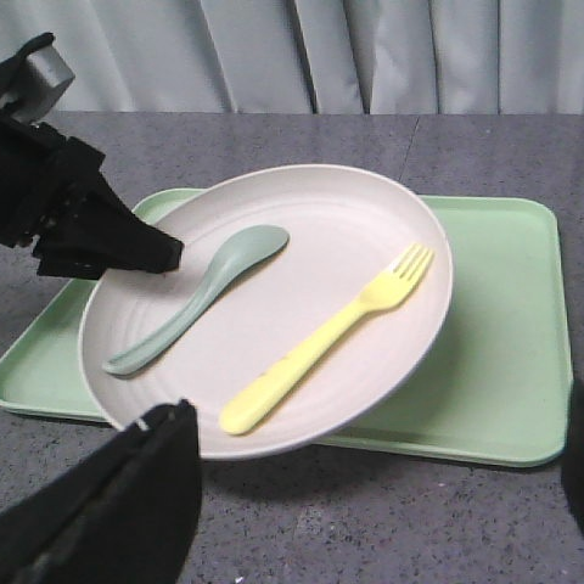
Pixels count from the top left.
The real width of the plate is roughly 217 millimetres.
